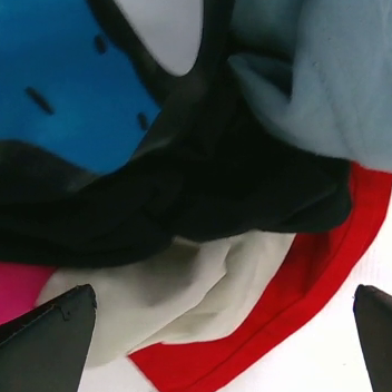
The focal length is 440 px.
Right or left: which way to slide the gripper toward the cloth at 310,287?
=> right
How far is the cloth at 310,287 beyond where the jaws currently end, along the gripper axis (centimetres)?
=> 5.7cm
